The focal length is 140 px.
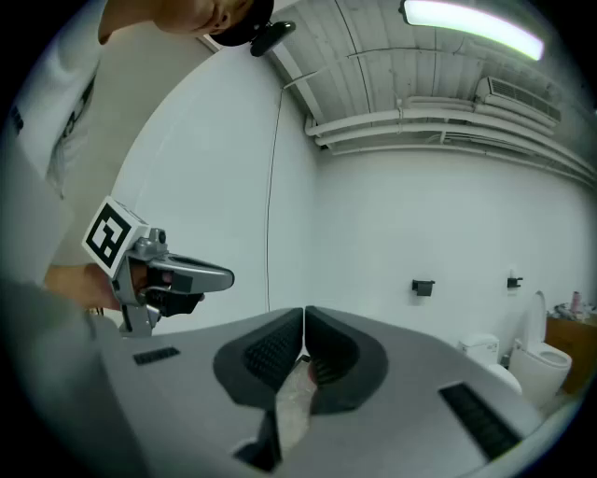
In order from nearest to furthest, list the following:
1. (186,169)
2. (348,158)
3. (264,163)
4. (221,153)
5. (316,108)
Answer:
(186,169)
(221,153)
(264,163)
(316,108)
(348,158)

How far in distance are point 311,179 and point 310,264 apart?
91.0cm

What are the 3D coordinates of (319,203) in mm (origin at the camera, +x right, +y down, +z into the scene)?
(180, -368, 1551)

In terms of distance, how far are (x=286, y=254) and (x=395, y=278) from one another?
0.974 meters

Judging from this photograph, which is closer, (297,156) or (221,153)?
(221,153)

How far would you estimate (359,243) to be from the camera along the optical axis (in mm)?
1294

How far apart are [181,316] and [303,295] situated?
111.6 cm

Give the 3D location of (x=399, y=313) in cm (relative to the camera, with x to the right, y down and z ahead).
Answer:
(85.6, 68.2, 101.9)

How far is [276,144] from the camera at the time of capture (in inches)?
35.70

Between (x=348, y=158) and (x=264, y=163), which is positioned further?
(x=348, y=158)

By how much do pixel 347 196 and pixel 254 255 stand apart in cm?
112.3

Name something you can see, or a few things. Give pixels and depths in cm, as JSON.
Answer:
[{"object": "black wall fixture", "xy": [422, 288], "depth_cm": 90.3}]

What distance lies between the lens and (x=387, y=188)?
1.246 m

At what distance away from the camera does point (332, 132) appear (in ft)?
4.294

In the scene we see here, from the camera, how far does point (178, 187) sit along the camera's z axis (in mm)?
404

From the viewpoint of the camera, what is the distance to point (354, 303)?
1.213 metres

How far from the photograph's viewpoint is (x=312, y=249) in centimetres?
149.9

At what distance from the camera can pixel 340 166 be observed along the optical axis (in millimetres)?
1521
